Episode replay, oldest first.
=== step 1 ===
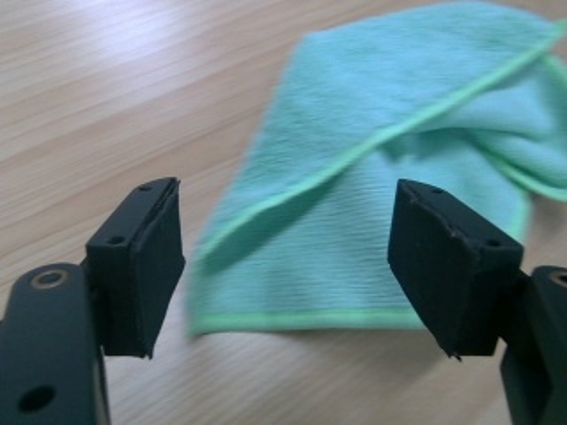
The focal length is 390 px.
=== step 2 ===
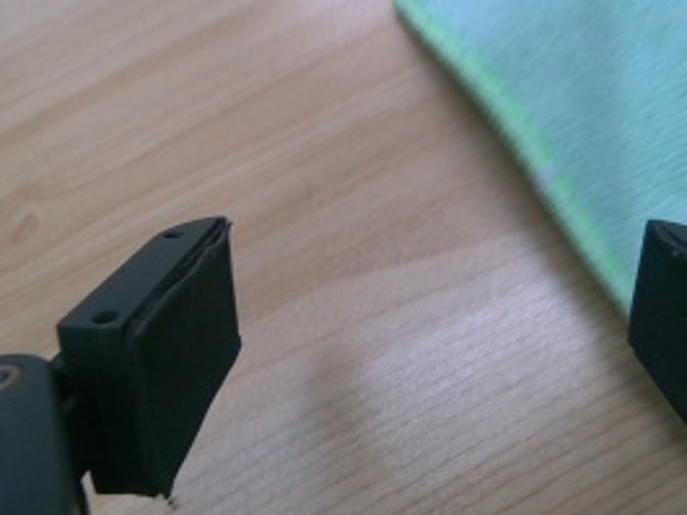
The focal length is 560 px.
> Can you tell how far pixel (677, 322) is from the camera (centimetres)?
8.6
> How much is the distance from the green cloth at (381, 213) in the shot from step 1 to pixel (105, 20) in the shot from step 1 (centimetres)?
20.2
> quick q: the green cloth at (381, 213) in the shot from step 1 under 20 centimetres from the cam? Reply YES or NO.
YES
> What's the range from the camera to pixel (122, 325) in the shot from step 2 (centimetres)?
7.3
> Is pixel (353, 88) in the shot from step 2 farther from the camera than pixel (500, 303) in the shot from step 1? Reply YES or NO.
YES
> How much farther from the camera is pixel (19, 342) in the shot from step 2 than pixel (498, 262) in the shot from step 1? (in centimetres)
8.1
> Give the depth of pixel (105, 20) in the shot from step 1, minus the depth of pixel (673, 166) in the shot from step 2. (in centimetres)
9.7
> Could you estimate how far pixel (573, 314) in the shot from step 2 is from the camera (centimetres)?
12.2
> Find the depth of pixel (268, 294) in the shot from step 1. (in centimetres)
16.1
